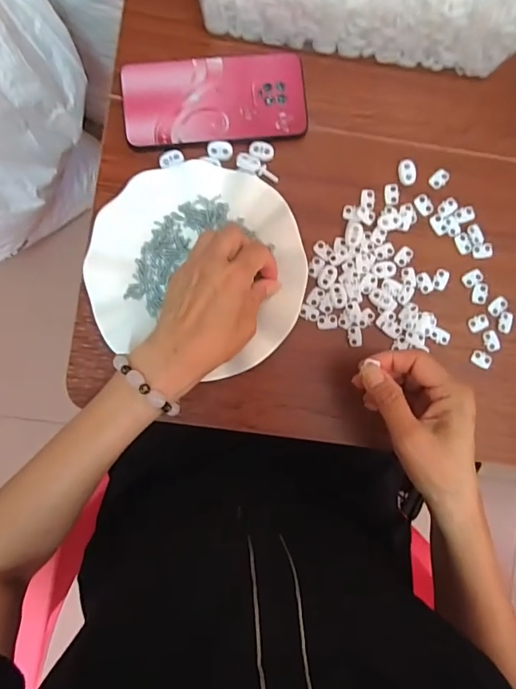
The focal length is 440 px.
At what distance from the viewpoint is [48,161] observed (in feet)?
2.133

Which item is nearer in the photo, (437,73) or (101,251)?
(101,251)

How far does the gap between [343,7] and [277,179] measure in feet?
0.454

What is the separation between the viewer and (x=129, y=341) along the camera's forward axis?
383mm

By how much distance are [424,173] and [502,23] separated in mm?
120

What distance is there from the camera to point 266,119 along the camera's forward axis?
0.404 m

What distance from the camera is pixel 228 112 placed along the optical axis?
15.83 inches

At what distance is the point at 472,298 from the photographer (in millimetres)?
417

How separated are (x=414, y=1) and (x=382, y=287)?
0.224 m

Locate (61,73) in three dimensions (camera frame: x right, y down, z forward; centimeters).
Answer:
(-26.6, -36.7, 60.3)

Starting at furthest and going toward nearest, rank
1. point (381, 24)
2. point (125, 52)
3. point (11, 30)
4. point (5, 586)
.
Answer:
1. point (11, 30)
2. point (125, 52)
3. point (381, 24)
4. point (5, 586)

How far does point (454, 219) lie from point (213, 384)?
273 millimetres

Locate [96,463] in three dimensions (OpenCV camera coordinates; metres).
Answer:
(-0.122, 0.089, 0.334)

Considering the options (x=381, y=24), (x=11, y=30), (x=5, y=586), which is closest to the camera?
(x=5, y=586)

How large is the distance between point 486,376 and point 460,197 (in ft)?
0.557

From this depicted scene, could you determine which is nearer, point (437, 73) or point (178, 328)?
point (178, 328)

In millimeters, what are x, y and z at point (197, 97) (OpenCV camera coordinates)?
(-54, -222, 401)

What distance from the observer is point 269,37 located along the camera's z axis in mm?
406

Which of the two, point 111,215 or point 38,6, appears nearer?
point 111,215

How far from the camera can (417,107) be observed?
1.395 feet

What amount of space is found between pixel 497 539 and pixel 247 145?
0.949m

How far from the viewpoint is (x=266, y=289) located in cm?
38.3

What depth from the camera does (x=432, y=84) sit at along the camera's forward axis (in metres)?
0.427
